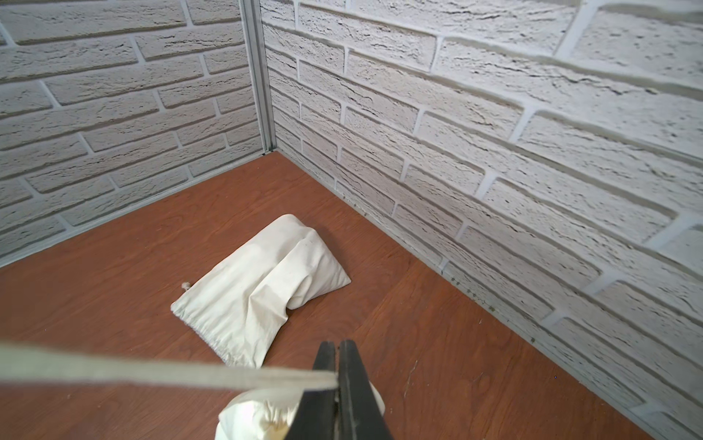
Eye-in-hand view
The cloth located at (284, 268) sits 38 cm from the camera.
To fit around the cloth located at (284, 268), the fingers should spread 13 cm.
